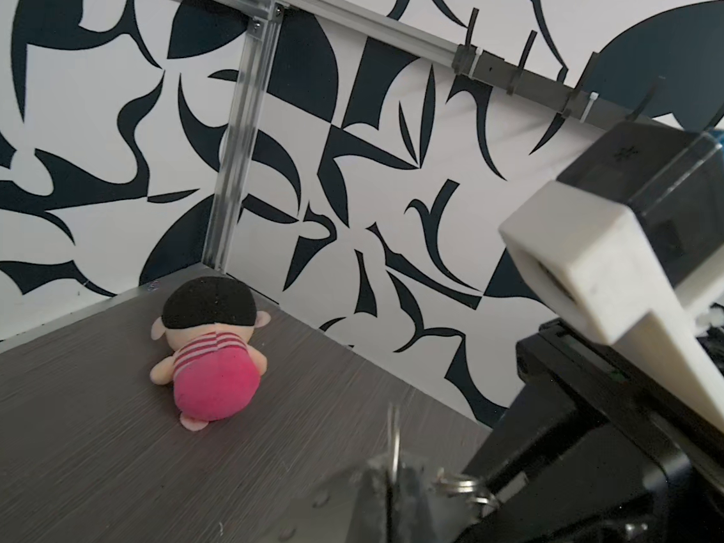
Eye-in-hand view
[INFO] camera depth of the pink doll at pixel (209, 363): 0.492 m.
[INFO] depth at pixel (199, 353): 0.504 m.
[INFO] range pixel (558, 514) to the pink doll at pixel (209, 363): 0.433 m.
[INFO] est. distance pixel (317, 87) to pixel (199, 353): 0.419 m.
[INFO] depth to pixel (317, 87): 0.680 m.
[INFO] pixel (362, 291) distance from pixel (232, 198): 0.282 m.
